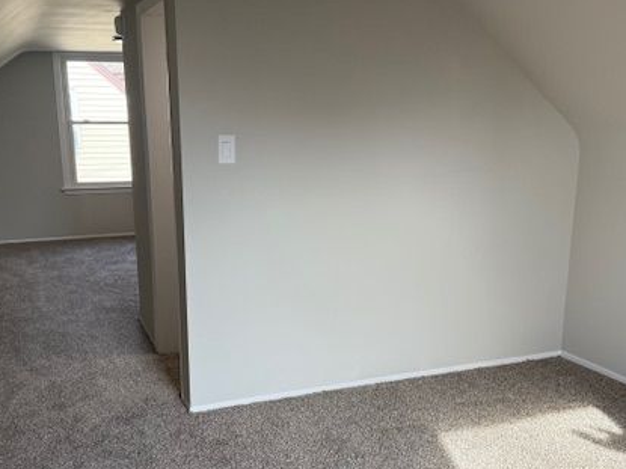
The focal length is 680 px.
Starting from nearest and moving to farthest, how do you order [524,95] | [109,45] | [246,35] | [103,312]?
[246,35]
[524,95]
[103,312]
[109,45]

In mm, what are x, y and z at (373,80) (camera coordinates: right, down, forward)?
(260, -667, 3057)

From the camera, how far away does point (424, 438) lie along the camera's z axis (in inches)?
109

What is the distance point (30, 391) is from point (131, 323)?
3.68 feet

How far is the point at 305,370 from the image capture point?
3179 mm

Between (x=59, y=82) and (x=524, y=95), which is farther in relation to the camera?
(x=59, y=82)

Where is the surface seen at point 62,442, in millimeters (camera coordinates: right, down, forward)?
(-1013, 841, 2670)

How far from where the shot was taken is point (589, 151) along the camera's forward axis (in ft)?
11.5

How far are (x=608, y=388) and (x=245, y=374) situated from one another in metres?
1.75

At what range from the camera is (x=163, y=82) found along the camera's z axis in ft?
11.2

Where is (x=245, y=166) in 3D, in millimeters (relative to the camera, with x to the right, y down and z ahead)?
(-288, -284, 2902)

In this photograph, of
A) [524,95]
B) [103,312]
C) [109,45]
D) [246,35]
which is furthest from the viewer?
[109,45]

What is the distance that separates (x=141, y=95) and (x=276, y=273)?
1.22m

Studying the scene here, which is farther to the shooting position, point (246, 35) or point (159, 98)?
point (159, 98)

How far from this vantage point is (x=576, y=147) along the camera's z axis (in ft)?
11.6

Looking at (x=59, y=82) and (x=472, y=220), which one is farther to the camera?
(x=59, y=82)

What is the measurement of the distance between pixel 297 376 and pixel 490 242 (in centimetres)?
118

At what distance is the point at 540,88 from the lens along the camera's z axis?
337 cm

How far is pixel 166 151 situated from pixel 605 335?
2415mm

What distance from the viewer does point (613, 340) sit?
344 cm

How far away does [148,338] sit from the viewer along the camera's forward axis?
3.95m

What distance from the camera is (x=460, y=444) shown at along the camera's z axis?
2.73m

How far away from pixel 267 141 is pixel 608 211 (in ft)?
5.67
